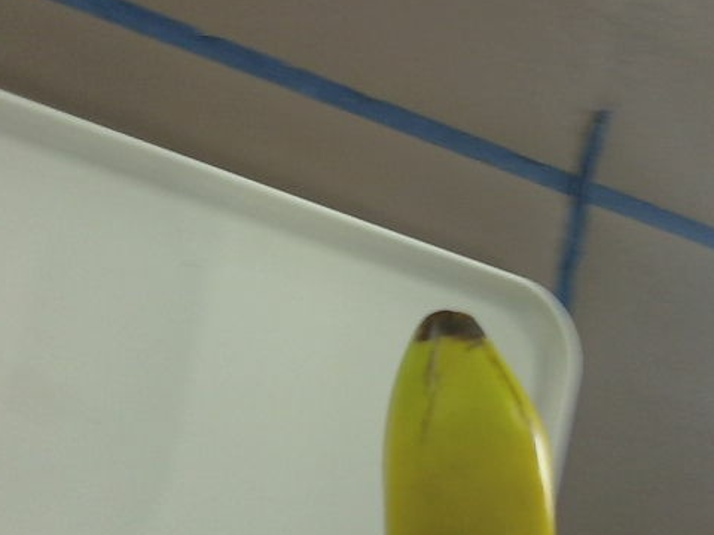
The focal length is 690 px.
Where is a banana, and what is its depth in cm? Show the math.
Location: (467, 467)
Edge pixels: (383, 457), (549, 454)
Span in the image = √((549 − 383)² + (457 − 454)²) = 166 px
Physical span ≈ 3.1 cm
Distance = focal length × physical span ÷ span in the image = 690 × 3.1 ÷ 166 = 12.9 cm
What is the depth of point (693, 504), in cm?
31.8
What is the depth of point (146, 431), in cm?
24.2
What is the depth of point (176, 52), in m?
0.254
